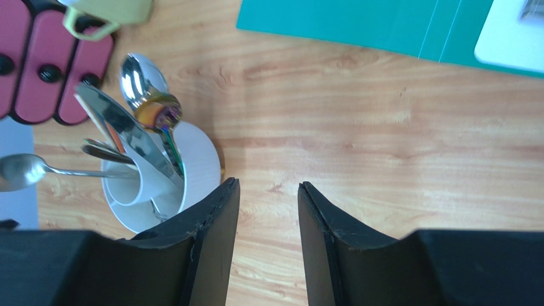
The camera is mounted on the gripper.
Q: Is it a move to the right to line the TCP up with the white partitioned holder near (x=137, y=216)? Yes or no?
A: No.
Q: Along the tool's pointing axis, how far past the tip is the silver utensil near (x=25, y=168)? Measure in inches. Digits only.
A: 3.2
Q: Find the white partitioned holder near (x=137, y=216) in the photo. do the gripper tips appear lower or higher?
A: Higher.
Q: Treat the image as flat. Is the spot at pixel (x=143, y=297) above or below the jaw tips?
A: Below.
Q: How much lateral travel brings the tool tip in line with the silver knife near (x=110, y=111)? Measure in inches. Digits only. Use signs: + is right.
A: -7.3
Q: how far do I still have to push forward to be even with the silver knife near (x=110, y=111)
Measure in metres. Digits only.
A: 0.158
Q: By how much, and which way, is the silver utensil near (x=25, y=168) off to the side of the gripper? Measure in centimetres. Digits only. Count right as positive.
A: -24.9
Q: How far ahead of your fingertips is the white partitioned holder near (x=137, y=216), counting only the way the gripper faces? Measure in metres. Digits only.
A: 0.084
